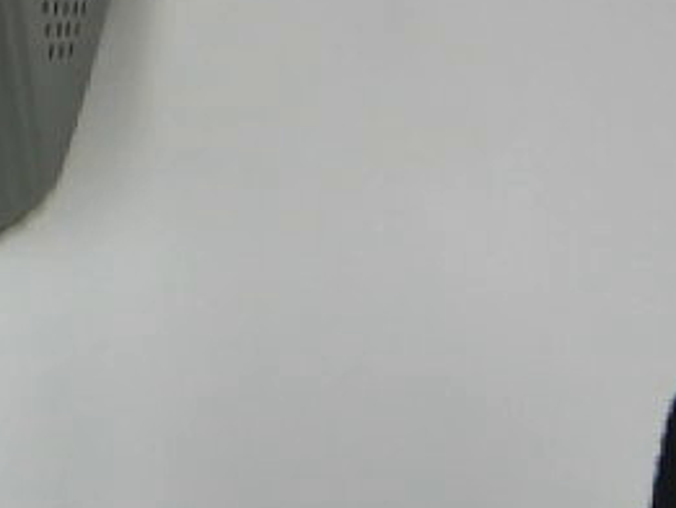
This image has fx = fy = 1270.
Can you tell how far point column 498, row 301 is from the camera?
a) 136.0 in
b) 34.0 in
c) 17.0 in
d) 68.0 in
c)
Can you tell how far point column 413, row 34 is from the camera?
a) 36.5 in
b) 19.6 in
b)
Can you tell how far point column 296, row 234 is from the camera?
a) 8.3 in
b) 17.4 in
b)
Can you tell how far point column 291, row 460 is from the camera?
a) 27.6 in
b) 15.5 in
b)
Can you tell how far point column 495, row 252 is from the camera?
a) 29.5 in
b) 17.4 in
b)
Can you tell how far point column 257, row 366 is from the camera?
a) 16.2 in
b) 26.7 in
a)
